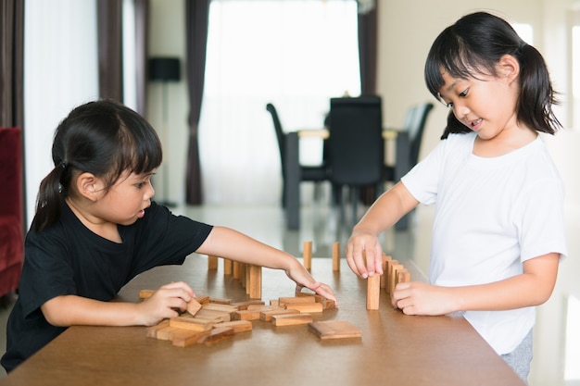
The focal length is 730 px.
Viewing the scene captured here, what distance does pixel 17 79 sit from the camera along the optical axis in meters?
4.11

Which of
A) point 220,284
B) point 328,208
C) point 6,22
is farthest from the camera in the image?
point 328,208

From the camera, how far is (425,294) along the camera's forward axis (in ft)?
3.71

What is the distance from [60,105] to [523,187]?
15.0 ft

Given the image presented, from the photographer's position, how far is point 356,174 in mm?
5980

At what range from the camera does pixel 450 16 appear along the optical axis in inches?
362

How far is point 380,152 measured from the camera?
602 cm

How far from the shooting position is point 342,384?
2.56 feet

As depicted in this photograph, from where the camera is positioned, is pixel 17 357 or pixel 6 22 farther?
pixel 6 22

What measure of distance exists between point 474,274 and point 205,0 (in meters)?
7.99

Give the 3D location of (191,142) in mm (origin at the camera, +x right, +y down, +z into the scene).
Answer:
(-1206, -623, 8961)

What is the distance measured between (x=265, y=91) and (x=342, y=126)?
3.27m

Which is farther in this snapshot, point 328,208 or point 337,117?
point 328,208

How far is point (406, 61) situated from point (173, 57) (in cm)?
286

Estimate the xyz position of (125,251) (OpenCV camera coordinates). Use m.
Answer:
(-0.31, 0.11, 1.36)

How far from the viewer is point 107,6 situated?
260 inches

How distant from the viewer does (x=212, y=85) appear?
9.03 metres

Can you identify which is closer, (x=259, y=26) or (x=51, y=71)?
(x=51, y=71)

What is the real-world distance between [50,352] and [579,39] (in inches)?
333

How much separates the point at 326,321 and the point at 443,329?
6.5 inches

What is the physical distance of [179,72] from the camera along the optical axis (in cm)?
873

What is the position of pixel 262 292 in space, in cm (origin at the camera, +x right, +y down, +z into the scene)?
(-5, 18, 134)

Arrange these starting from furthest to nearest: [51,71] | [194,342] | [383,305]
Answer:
[51,71] → [383,305] → [194,342]
